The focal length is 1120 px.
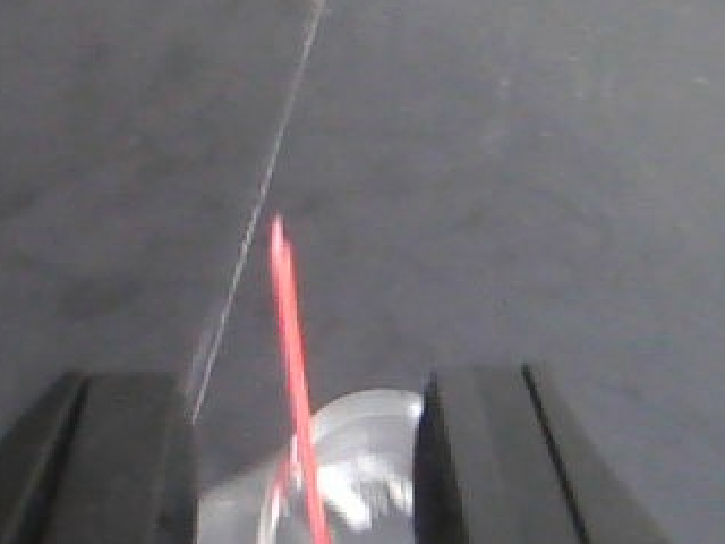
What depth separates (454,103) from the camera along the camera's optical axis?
36.0cm

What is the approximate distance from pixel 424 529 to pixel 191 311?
19.1 cm

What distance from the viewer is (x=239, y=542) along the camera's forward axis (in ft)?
0.703

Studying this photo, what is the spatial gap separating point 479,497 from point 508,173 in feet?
0.906

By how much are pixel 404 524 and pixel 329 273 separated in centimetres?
10.9

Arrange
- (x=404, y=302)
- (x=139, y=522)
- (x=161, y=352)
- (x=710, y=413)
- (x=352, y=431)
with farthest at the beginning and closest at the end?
(x=710, y=413), (x=404, y=302), (x=161, y=352), (x=352, y=431), (x=139, y=522)

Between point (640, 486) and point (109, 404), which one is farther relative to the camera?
point (640, 486)

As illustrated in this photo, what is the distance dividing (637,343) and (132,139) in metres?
0.171

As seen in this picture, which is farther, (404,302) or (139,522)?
(404,302)

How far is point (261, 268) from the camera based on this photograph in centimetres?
30.6

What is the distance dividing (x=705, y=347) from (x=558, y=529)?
0.301 meters

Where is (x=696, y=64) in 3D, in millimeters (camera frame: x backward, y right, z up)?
(-424, 126, 79)

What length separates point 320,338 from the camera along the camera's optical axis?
30.8 centimetres

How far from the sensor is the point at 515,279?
0.347 m

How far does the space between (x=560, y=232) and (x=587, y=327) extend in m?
0.032

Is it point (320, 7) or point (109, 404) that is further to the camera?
point (320, 7)

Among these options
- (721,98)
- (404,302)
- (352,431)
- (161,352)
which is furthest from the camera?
(721,98)

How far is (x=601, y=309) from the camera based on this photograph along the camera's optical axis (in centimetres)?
35.8

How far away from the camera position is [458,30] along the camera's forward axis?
1.223ft

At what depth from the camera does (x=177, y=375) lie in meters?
0.285

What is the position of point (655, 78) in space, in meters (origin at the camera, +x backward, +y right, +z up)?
(-0.410, 0.107, 0.071)

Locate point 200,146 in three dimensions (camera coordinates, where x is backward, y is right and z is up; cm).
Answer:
(-31.0, -4.6, 3.5)

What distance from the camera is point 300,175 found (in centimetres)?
32.3
